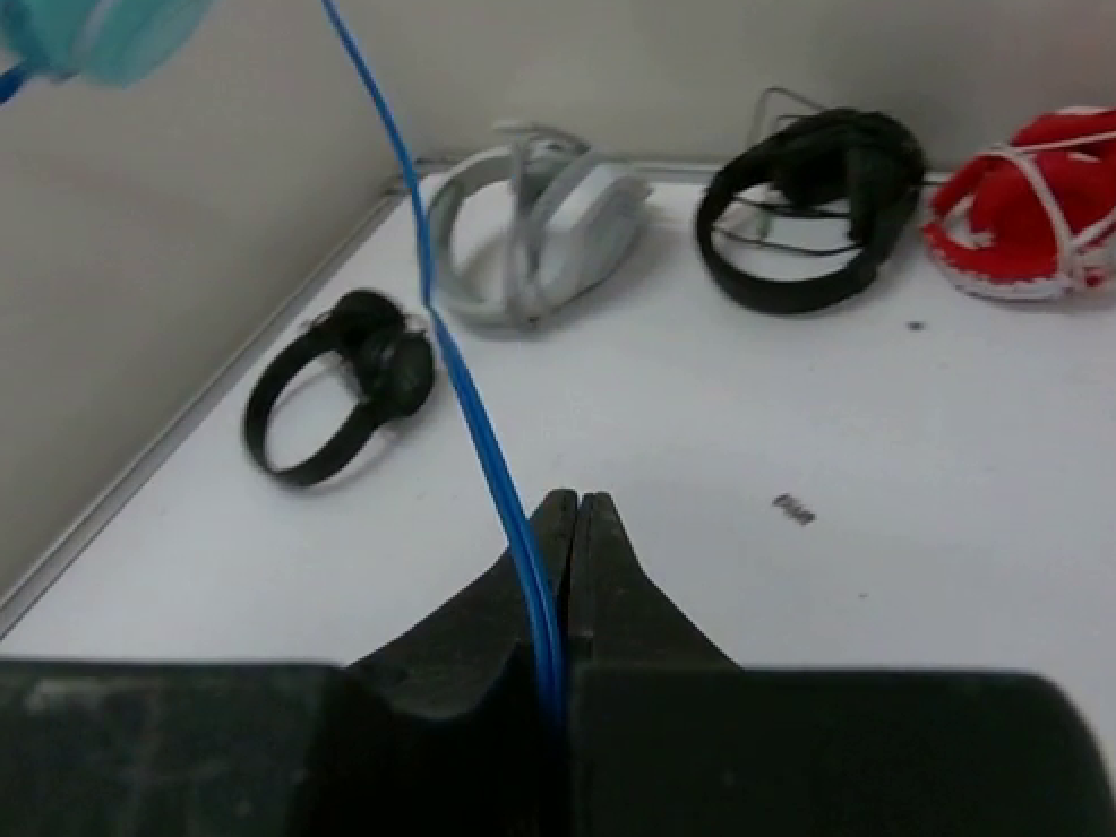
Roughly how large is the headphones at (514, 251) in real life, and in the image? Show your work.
Actual size: about 17.5 cm
Opposite edges: (473, 322), (581, 139)
Apparent size = sqrt((581 - 473)^2 + (322 - 139)^2) = 212 px
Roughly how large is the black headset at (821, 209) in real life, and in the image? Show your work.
Actual size: about 17.4 cm
Opposite edges: (714, 276), (920, 149)
Apparent size = sqrt((920 - 714)^2 + (276 - 149)^2) = 242 px
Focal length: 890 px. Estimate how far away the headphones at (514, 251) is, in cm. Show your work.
Distance = focal length * actual size / apparent size = 890 * 17.5 / 212 = 73.5 cm
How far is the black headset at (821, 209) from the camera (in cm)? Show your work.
Distance = focal length * actual size / apparent size = 890 * 17.4 / 242 = 64.0 cm
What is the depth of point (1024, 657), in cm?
43.8
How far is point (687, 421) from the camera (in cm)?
61.4
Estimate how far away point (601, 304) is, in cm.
72.7
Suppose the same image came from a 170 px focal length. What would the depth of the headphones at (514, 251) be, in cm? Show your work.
Distance = focal length * actual size / apparent size = 170 * 17.5 / 212 = 14.0 cm
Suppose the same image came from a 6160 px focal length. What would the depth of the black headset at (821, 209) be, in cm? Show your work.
Distance = focal length * actual size / apparent size = 6160 * 17.4 / 242 = 442.9 cm
